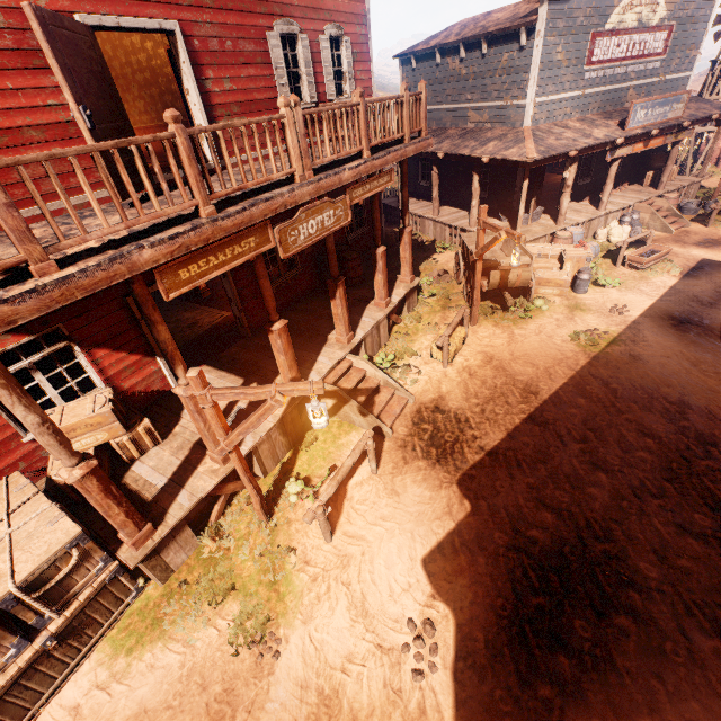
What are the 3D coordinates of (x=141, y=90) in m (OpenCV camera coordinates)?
(-5.62, -6.92, 9.24)

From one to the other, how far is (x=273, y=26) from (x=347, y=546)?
1108 cm

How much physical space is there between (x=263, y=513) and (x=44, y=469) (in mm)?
4045

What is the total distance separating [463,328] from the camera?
32.2 ft

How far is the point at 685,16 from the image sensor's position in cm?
1417

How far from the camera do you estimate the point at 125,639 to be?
518 centimetres

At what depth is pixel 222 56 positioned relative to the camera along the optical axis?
7.43 meters

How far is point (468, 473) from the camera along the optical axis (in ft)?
22.2

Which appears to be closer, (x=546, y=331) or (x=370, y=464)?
(x=370, y=464)

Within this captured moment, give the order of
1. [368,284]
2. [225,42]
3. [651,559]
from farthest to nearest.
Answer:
[368,284], [225,42], [651,559]

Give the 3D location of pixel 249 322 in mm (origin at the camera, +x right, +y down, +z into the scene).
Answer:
(-2994, -1018, 9727)

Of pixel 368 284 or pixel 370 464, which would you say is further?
pixel 368 284

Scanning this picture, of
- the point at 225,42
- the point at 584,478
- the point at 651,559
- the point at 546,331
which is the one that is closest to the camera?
the point at 651,559

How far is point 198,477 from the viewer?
20.1 feet

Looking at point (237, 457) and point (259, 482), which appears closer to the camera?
point (237, 457)

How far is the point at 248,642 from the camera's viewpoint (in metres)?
5.01

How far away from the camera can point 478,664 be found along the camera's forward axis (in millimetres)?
4555

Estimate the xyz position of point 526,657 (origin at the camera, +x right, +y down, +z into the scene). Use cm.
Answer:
(210, 375, 456)

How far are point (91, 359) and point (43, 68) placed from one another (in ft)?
14.7

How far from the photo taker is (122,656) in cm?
504

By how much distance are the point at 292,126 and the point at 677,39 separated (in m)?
19.1

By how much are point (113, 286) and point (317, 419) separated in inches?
193

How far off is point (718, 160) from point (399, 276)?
80.5ft
